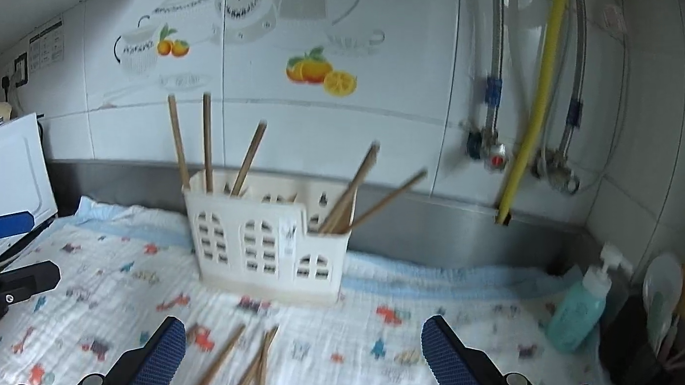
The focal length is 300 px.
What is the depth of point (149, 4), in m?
0.347
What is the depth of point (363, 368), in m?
0.298
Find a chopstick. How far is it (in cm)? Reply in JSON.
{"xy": [216, 366], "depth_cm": 28.7}
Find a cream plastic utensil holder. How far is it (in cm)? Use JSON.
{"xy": [259, 246], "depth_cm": 33.9}
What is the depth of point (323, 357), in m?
0.311
